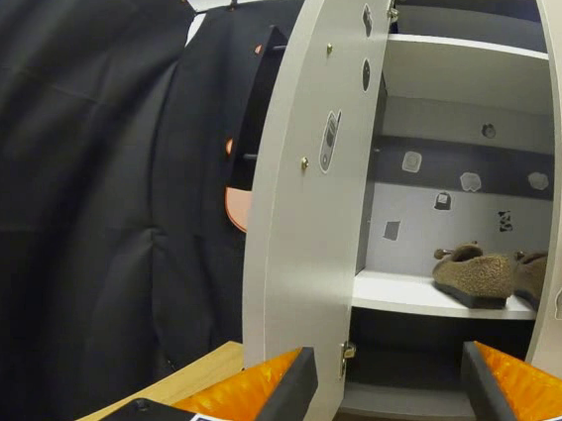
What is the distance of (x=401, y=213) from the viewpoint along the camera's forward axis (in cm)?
73.1

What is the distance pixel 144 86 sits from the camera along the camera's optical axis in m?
1.04

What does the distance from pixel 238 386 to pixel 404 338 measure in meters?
0.78

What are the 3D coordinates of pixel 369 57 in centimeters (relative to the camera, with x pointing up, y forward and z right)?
(24.3, 38.4, 10.7)

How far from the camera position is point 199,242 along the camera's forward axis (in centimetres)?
124.2

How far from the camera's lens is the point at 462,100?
668mm

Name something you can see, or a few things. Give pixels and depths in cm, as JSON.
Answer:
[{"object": "shoe cabinet", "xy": [450, 72], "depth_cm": 55.5}]

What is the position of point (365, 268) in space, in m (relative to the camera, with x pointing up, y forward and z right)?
(-0.169, 0.765, 0.206)

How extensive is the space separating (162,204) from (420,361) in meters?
1.02

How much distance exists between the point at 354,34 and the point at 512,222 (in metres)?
0.65

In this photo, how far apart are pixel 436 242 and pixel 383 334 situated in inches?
12.77

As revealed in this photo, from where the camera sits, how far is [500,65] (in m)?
0.46

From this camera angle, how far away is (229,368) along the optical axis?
36.31 inches

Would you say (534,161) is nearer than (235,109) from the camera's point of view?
Yes

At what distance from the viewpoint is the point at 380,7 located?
39.3 centimetres

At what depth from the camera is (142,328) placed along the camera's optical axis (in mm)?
1046

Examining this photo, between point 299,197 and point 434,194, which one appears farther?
point 434,194

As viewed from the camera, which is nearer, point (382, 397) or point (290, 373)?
point (290, 373)
